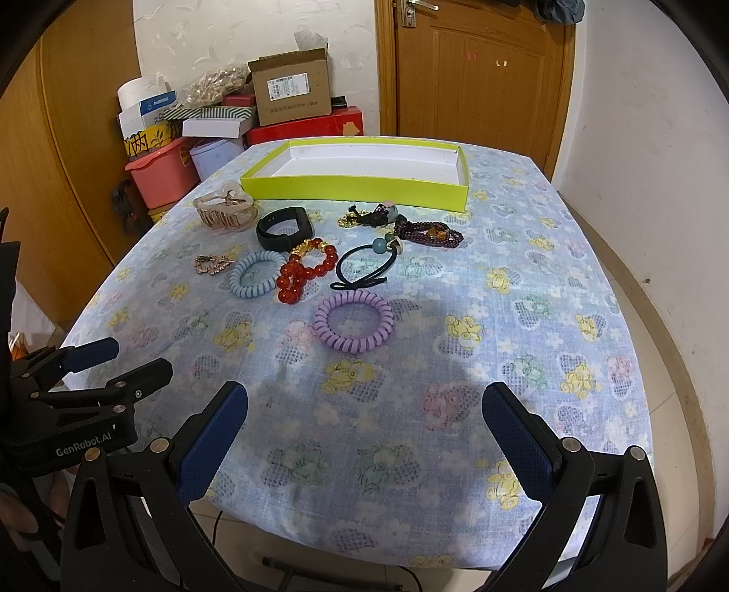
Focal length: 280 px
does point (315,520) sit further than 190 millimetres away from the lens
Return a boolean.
false
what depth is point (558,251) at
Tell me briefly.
Depth: 237 millimetres.
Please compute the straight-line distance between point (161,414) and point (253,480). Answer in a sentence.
It's about 84 millimetres.
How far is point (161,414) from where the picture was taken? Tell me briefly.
146 millimetres.
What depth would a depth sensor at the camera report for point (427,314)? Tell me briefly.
Roughly 196 millimetres.
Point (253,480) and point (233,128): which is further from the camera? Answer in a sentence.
Point (233,128) sits farther back.
